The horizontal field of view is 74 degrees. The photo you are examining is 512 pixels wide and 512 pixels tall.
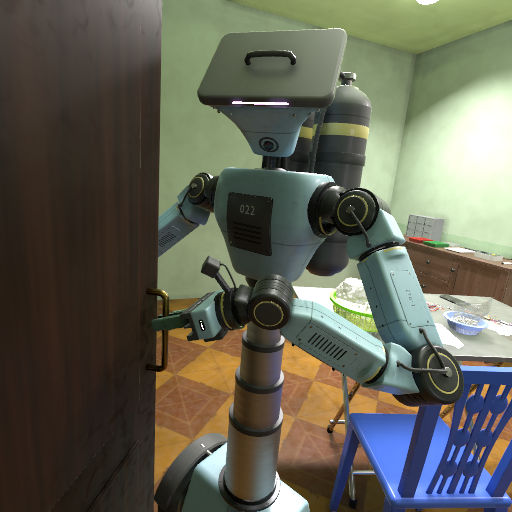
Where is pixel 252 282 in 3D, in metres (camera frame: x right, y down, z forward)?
(-0.009, 0.068, 0.869)

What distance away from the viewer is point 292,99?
630 mm

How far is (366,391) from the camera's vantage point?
221.7 cm

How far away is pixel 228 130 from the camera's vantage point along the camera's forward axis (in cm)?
328.0

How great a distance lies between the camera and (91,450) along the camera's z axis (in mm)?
477

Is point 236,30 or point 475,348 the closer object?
point 475,348

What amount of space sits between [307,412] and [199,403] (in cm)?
63.2

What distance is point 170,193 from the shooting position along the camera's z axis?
3227mm

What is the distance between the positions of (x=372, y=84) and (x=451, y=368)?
12.831ft

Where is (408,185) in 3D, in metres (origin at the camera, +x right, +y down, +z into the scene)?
(1.789, -0.827, 3.960)

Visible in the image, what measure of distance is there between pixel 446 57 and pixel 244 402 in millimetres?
4065

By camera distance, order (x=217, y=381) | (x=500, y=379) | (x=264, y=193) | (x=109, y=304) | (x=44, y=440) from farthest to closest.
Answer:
1. (x=217, y=381)
2. (x=500, y=379)
3. (x=264, y=193)
4. (x=109, y=304)
5. (x=44, y=440)

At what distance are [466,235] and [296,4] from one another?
8.710 feet

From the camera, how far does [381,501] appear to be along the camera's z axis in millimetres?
1452

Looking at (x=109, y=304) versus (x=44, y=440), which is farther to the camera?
(x=109, y=304)

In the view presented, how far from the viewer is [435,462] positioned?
43.00 inches

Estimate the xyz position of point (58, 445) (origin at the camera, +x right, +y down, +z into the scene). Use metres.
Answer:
(-0.238, 0.228, 0.407)

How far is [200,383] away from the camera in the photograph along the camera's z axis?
2.152 metres

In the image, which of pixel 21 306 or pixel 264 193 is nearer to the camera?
pixel 21 306

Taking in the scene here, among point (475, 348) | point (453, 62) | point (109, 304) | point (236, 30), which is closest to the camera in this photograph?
point (109, 304)

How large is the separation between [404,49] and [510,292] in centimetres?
281.6

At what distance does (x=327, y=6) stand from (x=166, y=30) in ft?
4.642

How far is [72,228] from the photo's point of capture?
1.263ft
